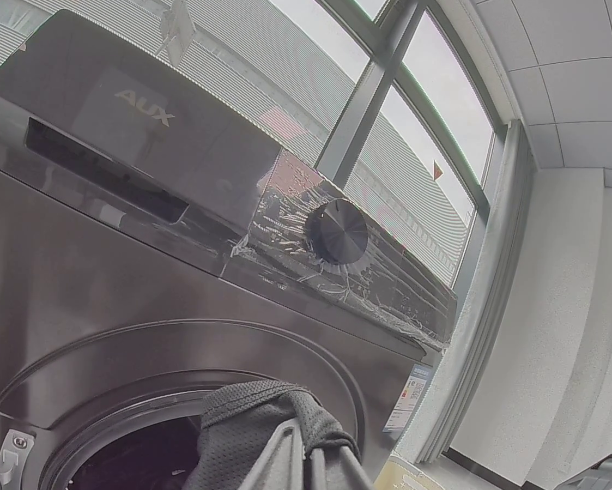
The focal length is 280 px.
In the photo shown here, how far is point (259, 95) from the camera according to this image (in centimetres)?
99.1

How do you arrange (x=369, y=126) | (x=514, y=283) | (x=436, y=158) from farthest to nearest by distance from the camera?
(x=514, y=283), (x=436, y=158), (x=369, y=126)

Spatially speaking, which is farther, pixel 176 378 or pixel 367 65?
pixel 367 65

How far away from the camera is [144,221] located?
0.171 meters

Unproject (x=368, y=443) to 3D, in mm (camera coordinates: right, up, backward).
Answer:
(88, -270, -328)

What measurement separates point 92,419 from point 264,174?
237 millimetres

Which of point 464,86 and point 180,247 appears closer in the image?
point 180,247

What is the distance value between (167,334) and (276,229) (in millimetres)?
116

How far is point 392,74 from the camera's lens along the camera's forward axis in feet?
3.846

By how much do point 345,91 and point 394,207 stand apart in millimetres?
607

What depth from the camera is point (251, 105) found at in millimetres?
981

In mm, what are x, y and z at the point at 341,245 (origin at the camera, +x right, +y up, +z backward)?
(31, 0, -246)

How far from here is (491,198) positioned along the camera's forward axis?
1938 millimetres

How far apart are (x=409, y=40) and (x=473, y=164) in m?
1.083

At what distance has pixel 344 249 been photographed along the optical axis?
247 millimetres

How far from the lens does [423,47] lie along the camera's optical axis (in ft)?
4.675

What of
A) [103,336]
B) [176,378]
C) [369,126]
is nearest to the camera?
[103,336]

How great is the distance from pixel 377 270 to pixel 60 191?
282 mm

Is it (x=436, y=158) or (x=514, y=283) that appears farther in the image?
(x=514, y=283)

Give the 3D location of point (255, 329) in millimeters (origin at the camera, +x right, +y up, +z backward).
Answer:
(-42, -70, -228)

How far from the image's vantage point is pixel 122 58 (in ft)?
0.501

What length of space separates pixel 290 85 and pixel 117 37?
3.384 ft

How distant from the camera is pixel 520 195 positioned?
200.8 centimetres
